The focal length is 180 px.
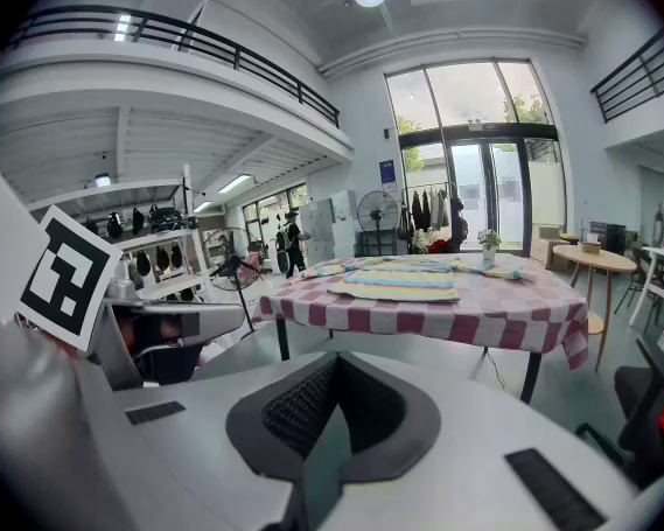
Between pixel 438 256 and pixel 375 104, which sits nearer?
pixel 438 256

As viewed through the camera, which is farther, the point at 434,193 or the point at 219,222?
the point at 219,222

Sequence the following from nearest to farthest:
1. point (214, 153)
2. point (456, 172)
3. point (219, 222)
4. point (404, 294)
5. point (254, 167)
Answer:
point (404, 294)
point (214, 153)
point (456, 172)
point (254, 167)
point (219, 222)

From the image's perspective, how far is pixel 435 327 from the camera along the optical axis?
1.275 feet

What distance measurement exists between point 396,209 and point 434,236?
957 millimetres

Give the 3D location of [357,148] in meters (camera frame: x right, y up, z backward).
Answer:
(0.546, 2.584, -3.436)

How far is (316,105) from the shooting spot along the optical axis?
278.4cm

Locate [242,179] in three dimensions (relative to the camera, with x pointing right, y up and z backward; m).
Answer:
(-1.844, 1.756, -3.179)

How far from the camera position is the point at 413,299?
45.4cm

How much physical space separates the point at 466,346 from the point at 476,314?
1068mm

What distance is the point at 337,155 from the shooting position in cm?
317.3

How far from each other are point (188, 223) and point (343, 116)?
4054 millimetres

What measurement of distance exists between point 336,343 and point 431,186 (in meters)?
3.310

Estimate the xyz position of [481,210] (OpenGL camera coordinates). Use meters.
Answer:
(3.003, 1.117, -2.788)

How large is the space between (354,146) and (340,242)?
219.6 cm

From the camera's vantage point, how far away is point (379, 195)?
3.127 m

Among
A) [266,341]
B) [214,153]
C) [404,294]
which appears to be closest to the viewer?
[404,294]

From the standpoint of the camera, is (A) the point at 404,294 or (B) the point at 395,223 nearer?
(A) the point at 404,294

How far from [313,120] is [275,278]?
384.8 centimetres

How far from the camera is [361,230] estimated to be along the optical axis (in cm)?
377.3

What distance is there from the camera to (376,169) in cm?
337.6

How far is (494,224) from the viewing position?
2.701 metres

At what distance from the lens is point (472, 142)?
2.475m
